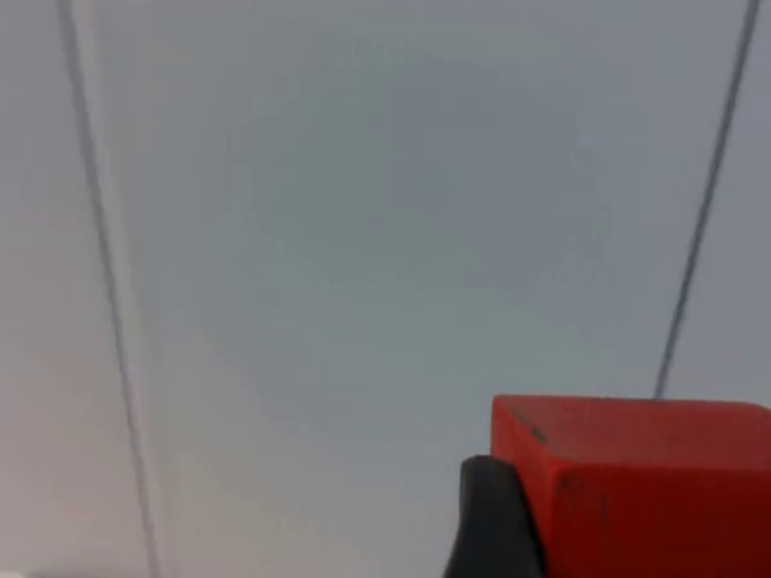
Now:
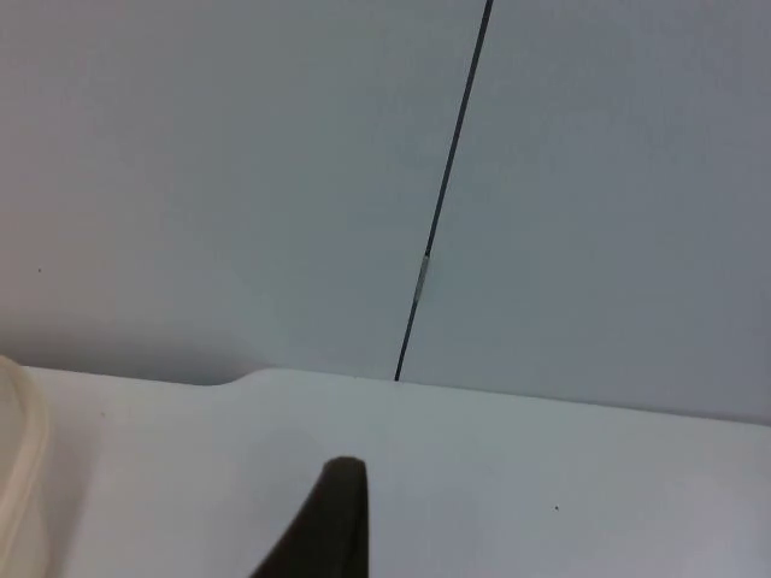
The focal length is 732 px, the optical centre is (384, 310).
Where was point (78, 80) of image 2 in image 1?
[321, 423]
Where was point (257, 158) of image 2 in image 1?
[457, 481]
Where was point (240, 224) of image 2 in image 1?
[437, 533]
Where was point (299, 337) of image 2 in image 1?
out of view
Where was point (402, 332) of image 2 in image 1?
out of view
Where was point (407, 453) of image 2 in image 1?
out of view
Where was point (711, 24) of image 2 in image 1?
out of view
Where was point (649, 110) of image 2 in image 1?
out of view
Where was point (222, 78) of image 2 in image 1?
[434, 423]
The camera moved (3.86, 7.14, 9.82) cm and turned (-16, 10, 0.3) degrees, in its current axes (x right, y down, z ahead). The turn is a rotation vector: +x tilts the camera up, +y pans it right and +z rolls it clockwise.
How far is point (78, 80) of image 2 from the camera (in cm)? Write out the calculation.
Match in image 1: (321, 423)
Lens distortion: small
With the camera's turn undone = (321, 423) rotated by (16, -10, -0.3) degrees = (189, 218)
Shift in y = 218 − 80 = 138 px
Pixels from centre = 218 − 310 = -92 px
Depth = (focal length × move down − pixels from centre × move ahead) ÷ shift = (732 × 7.14 − (-92) × 9.82) ÷ 138 = (5226.48 − (-903.44)) ÷ 138 = 6129.92 ÷ 138 = 44.4 cm
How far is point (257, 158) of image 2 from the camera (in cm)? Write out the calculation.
Match in image 1: (457, 481)
Lens distortion: small
With the camera's turn undone = (457, 481) rotated by (16, -10, -0.3) degrees = (328, 273)
Shift in y = 273 − 158 = 115 px
Pixels from centre = 273 − 310 = -37 px
Depth = (focal length × move down − pixels from centre × move ahead) ÷ shift = (732 × 7.14 − (-37) × 9.82) ÷ 115 = (5226.48 − (-363.34)) ÷ 115 = 5589.82 ÷ 115 = 48.6 cm
